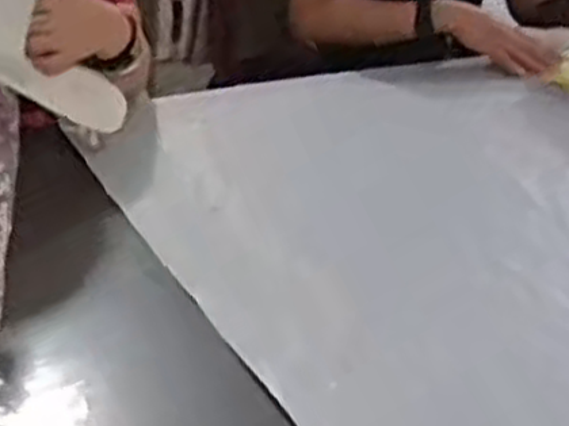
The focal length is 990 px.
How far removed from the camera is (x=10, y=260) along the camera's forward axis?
2.780 ft

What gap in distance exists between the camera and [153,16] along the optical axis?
245.7 cm

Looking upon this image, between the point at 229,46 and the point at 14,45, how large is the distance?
806mm

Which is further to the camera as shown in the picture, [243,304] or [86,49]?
[86,49]

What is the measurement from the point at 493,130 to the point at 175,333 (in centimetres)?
53.4

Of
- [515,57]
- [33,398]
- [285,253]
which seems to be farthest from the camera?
[515,57]

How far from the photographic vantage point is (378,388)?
2.508 ft

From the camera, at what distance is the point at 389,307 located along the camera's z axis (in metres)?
0.855

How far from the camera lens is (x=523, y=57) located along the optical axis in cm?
132.5

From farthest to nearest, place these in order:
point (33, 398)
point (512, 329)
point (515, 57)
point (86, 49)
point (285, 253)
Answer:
point (515, 57)
point (86, 49)
point (285, 253)
point (512, 329)
point (33, 398)

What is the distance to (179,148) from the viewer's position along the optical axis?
3.647 ft

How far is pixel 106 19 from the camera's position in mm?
1044

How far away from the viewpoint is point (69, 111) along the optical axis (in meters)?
1.020

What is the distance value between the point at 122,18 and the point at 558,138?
513mm

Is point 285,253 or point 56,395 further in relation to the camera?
point 285,253

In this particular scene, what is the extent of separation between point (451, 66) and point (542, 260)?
53.2cm

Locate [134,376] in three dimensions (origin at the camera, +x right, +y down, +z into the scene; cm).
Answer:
(-11.3, 12.4, 73.8)

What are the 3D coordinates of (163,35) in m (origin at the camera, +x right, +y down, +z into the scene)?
(-0.306, -0.449, 2.474)

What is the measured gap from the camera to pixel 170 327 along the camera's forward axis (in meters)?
0.809

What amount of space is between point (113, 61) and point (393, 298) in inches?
16.31

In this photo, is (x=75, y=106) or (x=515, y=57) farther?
(x=515, y=57)

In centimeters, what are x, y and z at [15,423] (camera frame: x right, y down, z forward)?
(-18.7, 14.8, 67.2)

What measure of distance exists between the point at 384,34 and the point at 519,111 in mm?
220
